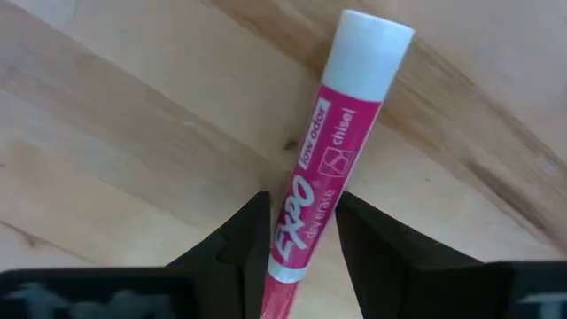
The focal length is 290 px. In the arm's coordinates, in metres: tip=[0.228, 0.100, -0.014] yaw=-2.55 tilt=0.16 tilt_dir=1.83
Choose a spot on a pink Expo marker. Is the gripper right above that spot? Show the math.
Pink Expo marker: at (323, 168)
Going straight down, the gripper lands at: (309, 206)
Error right in the image ≈ 0.003 m
Error up in the image ≈ 0.026 m
Image right, in the arm's axes = (cos(yaw), sin(yaw)) = (cos(-2.55), sin(-2.55)) = (-0.830, -0.558)
Image up, in the arm's axes = (-sin(yaw), cos(yaw)) = (0.558, -0.830)
Move = error right × image right + error up × image up = 0.003 × (-0.830, -0.558) + 0.026 × (0.558, -0.830) = (0.012, -0.023) m
New position = tip + move = (0.228, 0.100) + (0.012, -0.023) = (0.240, 0.077) m
Distance to move = √(0.012² + (-0.023)²) = 0.026 m
Lined up (within 0.02 m)? 0.026 ≥ 0.02, so no
